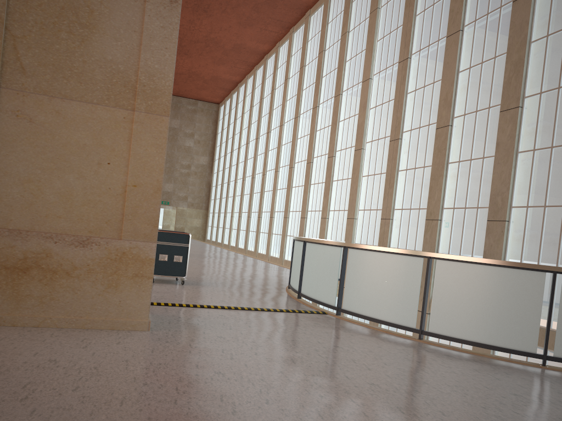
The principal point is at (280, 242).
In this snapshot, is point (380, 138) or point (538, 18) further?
point (380, 138)

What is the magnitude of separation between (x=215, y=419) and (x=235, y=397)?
0.67 m

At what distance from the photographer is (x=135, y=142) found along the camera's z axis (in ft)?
25.5

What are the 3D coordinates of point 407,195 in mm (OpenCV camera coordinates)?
(5279, -1936, 20266)

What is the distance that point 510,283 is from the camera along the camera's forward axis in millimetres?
8732

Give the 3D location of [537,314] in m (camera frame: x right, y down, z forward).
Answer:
(4.50, 1.28, 8.53)

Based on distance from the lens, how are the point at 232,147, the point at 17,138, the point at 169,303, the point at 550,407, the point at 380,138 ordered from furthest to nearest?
the point at 232,147
the point at 380,138
the point at 169,303
the point at 17,138
the point at 550,407

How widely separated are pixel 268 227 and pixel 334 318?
26958 mm

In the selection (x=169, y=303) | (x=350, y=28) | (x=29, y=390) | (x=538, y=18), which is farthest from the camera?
(x=350, y=28)

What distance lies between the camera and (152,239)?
7931 mm

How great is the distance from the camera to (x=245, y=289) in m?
14.9

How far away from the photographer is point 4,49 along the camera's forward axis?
23.4ft

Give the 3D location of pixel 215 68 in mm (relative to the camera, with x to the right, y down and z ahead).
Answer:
(-6500, -17216, 48133)

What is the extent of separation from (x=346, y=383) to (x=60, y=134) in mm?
5594

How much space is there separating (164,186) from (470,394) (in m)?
57.4

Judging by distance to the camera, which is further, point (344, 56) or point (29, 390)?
point (344, 56)

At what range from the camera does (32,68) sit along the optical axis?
23.8 ft

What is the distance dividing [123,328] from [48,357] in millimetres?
1869

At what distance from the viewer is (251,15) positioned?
116ft

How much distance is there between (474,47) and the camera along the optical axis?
17196 millimetres

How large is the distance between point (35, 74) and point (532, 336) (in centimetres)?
921

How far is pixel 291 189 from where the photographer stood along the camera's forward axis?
33579mm
